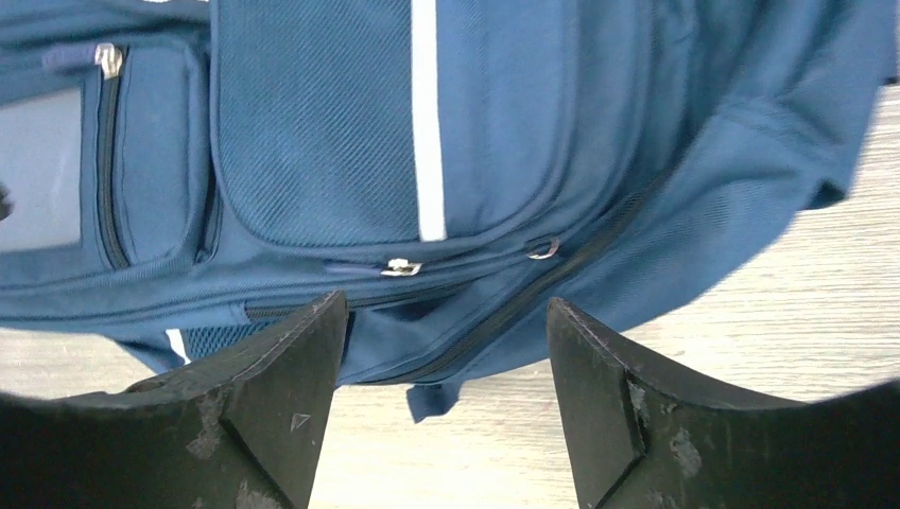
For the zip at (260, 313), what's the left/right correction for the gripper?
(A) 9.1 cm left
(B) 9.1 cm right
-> A
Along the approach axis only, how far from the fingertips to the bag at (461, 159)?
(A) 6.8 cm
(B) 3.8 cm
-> A
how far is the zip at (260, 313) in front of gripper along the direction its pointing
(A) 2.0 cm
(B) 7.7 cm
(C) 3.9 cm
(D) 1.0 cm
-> C
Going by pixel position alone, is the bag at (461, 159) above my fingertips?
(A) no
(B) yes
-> B
